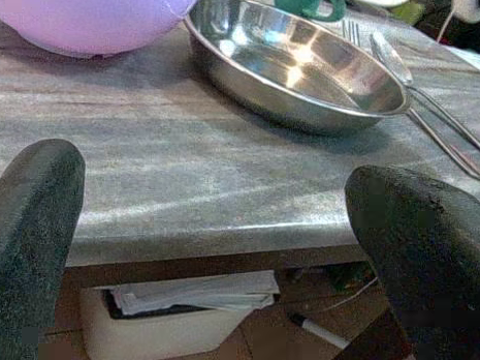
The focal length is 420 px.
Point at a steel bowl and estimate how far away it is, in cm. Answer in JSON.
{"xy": [296, 61], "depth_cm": 31.0}
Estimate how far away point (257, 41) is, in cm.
30.6
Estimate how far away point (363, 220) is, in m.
0.096
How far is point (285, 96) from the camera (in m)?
0.221
